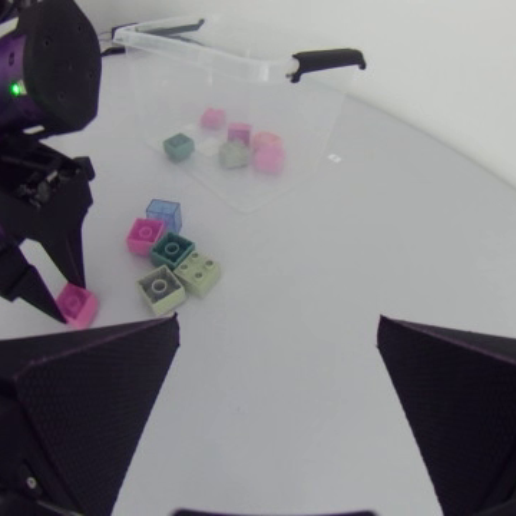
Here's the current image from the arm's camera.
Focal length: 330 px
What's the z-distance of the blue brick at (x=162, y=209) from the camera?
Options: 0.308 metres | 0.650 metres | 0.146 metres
0.308 metres

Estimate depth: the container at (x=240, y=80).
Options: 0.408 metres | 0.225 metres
0.225 metres

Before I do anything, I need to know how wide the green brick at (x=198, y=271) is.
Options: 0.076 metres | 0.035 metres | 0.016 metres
0.035 metres

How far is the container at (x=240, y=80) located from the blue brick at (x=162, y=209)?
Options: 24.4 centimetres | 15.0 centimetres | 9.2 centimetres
15.0 centimetres

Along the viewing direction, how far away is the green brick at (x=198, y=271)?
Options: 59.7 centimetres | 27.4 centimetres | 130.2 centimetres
27.4 centimetres

